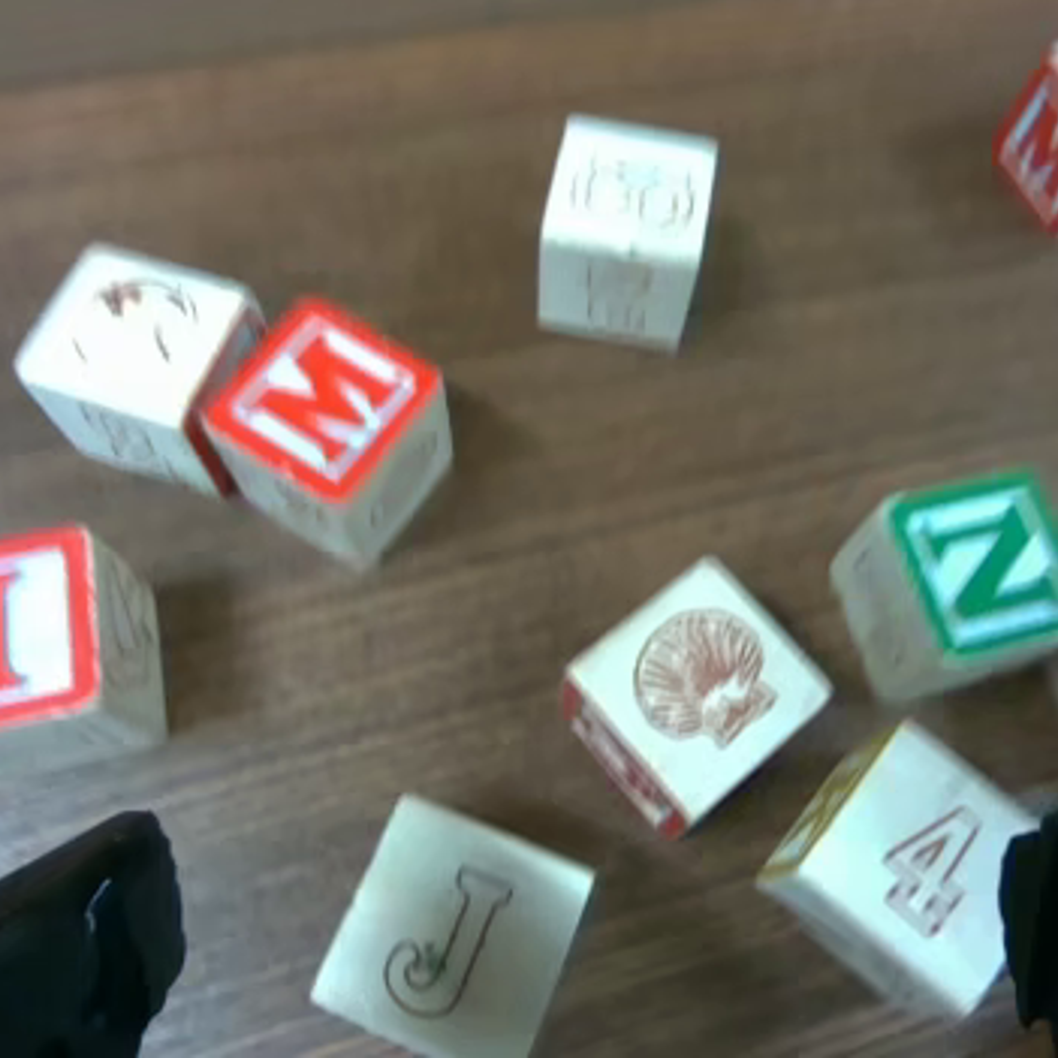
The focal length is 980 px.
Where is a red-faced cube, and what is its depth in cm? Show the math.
Pixel: (327, 423)
Edges: (248, 364), (424, 496)
Size in the image = √((424 - 248)² + (496 - 364)²) = 220 px
Real size ≈ 3.8 cm
Distance from the camera = focal length · real size / size in the image = 980 · 3.8 / 220 = 16.9 cm
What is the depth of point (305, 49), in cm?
23.4
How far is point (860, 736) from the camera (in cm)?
17.8
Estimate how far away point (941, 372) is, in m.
0.212
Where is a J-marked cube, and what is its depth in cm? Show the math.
Pixel: (441, 969)
Edges: (353, 897), (556, 982)
Size in the image = √((556 - 353)² + (982 - 897)²) = 220 px
Real size ≈ 3.0 cm
Distance from the camera = focal length · real size / size in the image = 980 · 3.0 / 220 = 13.4 cm
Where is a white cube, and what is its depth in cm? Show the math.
Pixel: (628, 209)
Edges: (605, 340), (642, 129)
Size in the image = √((642 - 605)² + (340 - 129)²) = 214 px
Real size ≈ 4.2 cm
Distance from the camera = focal length · real size / size in the image = 980 · 4.2 / 214 = 19.2 cm
